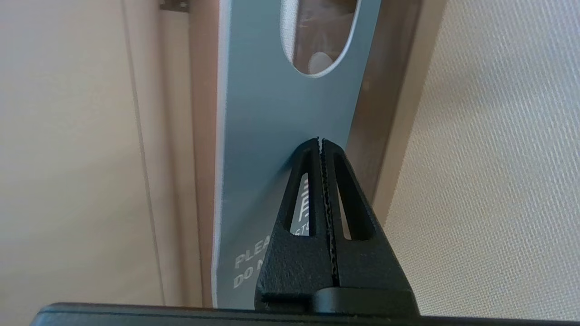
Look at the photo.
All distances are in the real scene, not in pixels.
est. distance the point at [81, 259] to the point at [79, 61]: 28.1 cm
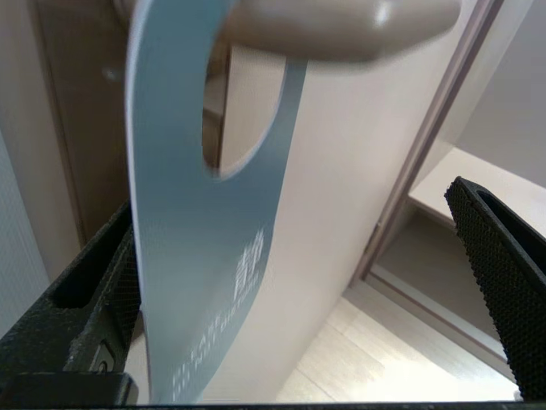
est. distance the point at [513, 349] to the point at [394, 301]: 105.4 cm
